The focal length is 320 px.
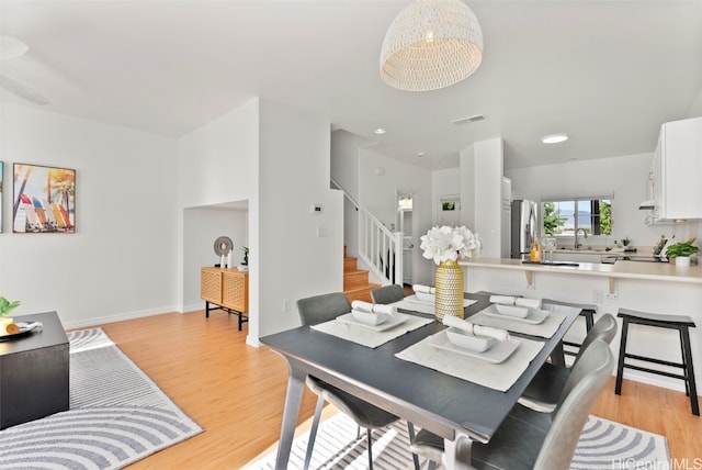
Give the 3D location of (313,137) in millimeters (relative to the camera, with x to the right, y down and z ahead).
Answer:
(-476, -1220, 4062)

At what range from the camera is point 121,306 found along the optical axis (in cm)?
451

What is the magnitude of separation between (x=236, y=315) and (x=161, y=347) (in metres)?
1.31

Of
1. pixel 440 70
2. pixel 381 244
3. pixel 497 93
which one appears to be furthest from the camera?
pixel 381 244

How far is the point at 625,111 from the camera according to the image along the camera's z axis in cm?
372

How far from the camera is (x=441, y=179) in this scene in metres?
7.32

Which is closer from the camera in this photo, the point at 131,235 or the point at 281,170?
the point at 281,170

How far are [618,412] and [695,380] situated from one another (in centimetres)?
78

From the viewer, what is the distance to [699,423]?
82.9 inches

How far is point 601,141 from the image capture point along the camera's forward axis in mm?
4895

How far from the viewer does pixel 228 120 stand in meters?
3.97

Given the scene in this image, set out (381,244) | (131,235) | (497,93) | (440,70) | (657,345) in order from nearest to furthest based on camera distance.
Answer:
(440,70)
(657,345)
(497,93)
(131,235)
(381,244)

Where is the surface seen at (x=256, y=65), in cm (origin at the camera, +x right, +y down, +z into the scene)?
(-82, -147, 280)

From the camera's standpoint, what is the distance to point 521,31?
2.27 m

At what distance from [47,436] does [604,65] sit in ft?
15.8

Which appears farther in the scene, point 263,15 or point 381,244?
point 381,244

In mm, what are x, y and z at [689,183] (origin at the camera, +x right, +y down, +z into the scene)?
(2573, -388, 2457)

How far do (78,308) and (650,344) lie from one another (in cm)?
615

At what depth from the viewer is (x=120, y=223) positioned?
14.7 feet

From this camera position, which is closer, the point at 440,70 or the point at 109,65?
the point at 440,70

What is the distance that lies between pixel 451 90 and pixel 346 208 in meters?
2.86

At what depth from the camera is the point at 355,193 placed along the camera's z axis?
5598mm

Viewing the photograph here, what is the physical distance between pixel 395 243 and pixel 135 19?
3.74 metres
